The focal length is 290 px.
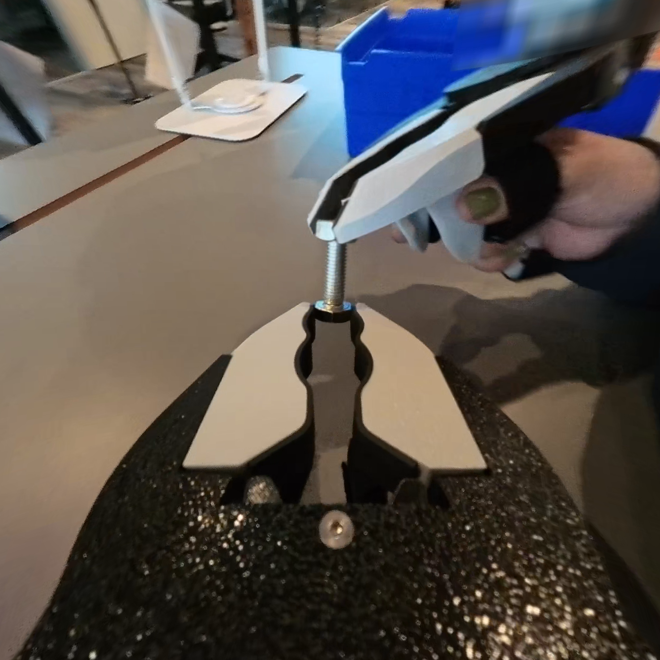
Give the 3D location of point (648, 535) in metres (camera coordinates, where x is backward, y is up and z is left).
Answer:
(-0.143, -0.102, -0.157)

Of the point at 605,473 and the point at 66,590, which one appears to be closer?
the point at 66,590

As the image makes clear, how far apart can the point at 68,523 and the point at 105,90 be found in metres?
3.747

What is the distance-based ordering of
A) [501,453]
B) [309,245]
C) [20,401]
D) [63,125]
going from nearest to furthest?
1. [501,453]
2. [20,401]
3. [309,245]
4. [63,125]

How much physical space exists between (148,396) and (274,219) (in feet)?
0.657

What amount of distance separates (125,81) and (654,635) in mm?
4085

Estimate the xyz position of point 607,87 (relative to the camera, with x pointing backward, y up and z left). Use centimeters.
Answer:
(-9.5, 8.1, -9.3)

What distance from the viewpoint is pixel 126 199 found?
0.326 meters

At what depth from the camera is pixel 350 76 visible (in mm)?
292

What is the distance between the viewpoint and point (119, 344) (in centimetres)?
21.6

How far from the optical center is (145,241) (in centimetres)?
28.4

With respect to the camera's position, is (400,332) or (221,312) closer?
(400,332)

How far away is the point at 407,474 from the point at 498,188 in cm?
10.9

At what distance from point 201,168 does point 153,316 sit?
0.766 ft

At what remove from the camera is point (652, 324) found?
8.49 inches

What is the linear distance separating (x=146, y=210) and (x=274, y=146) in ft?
0.620

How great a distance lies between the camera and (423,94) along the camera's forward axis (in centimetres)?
28.6

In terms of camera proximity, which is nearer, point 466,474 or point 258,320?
point 466,474

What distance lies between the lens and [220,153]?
0.384 m

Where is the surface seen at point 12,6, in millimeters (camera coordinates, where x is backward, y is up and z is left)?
(-3117, 3469, 3395)

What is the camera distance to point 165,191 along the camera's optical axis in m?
0.333

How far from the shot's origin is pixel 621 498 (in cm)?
15.3

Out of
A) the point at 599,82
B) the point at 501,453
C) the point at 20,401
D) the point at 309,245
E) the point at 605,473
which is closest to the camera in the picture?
the point at 501,453
